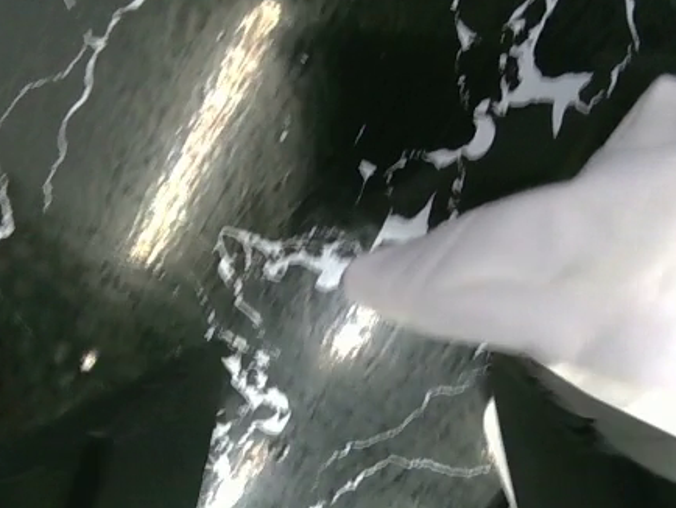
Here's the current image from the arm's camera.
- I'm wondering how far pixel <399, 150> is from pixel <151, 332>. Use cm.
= 9.3
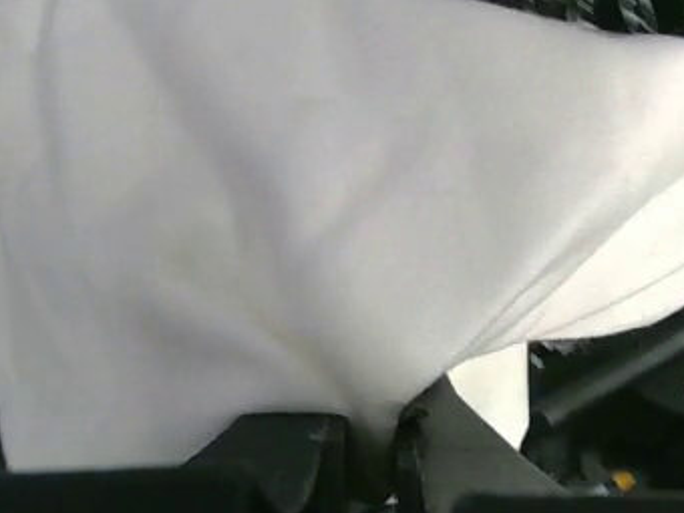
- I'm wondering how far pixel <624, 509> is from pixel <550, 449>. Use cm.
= 61.7
